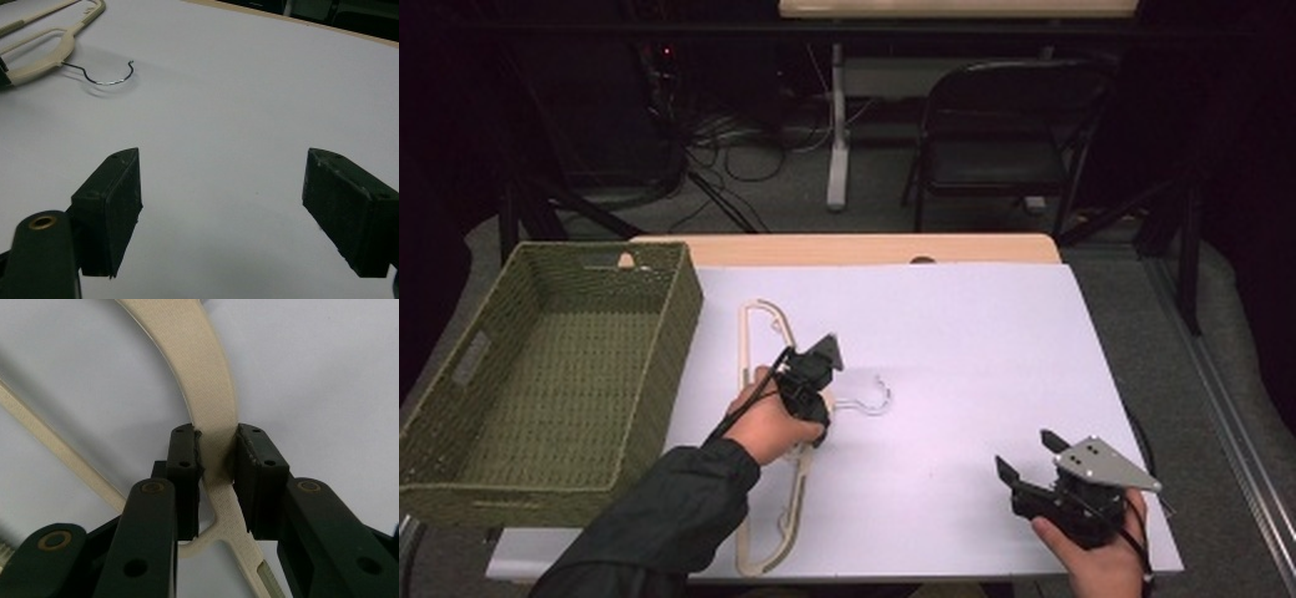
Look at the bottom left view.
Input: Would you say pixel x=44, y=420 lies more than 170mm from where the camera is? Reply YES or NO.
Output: NO
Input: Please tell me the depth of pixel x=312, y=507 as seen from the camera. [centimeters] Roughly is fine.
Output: 6
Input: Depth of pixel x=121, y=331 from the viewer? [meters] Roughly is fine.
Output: 0.09
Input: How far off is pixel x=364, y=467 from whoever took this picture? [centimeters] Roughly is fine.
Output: 12
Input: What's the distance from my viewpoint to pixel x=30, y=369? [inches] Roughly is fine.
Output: 4
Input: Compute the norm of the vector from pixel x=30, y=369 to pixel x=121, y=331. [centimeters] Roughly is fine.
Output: 3
